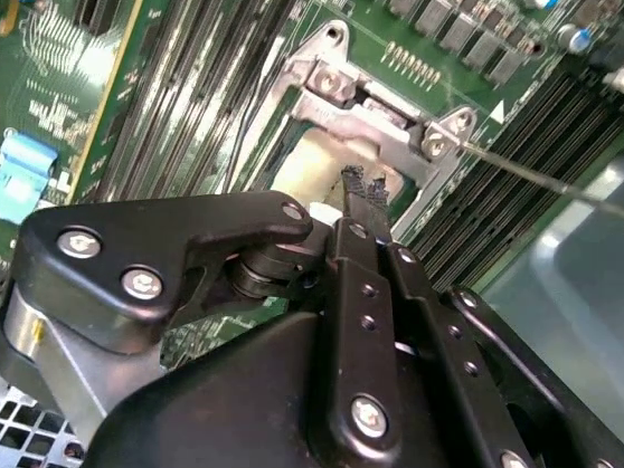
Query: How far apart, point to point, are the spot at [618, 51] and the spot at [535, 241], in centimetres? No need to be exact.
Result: 8 cm.
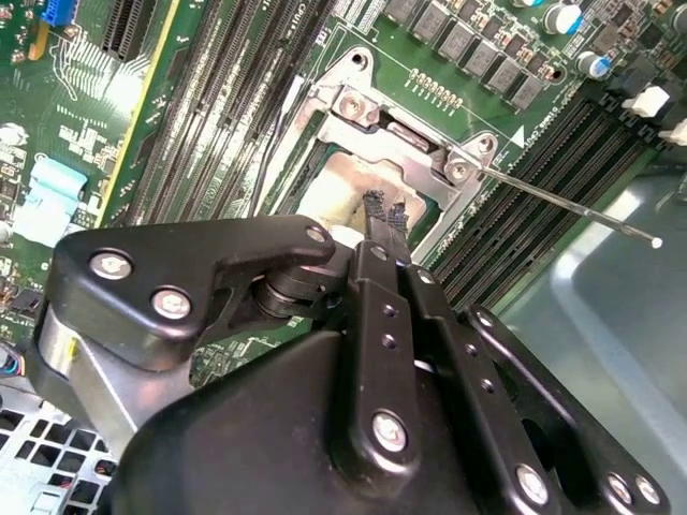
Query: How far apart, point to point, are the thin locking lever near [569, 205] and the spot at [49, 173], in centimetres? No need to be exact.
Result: 17 cm.
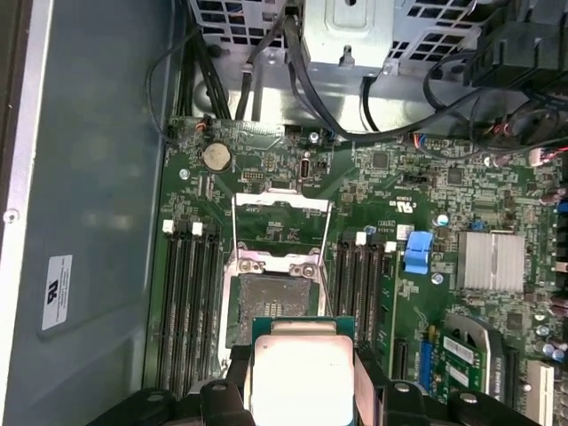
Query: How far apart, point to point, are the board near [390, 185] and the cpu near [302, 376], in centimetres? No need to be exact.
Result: 17 cm.
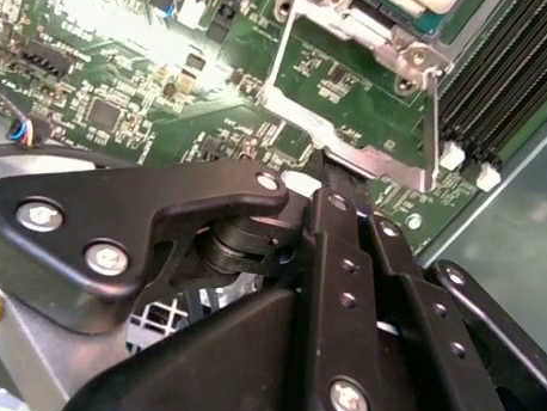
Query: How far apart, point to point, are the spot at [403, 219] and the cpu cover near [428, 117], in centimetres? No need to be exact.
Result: 5 cm.
